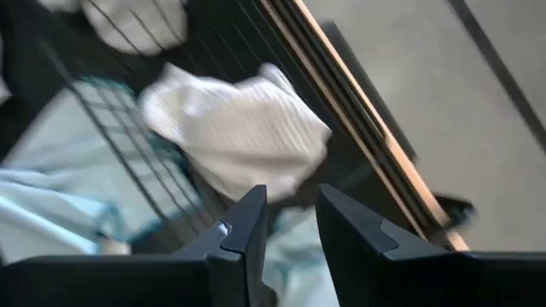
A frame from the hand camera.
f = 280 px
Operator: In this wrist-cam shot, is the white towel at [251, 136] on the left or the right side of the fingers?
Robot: Going by the photo, left.
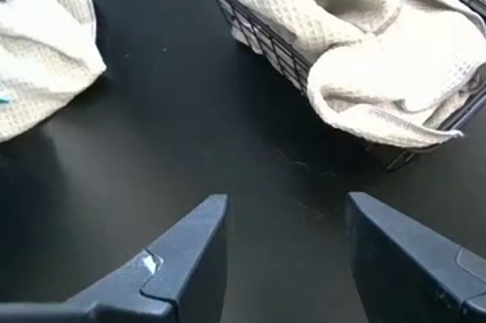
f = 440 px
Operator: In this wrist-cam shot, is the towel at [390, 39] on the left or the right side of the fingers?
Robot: Going by the photo, right.
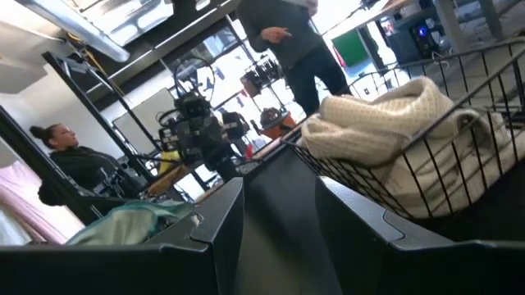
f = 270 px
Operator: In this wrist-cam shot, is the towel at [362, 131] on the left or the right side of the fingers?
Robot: Going by the photo, right.
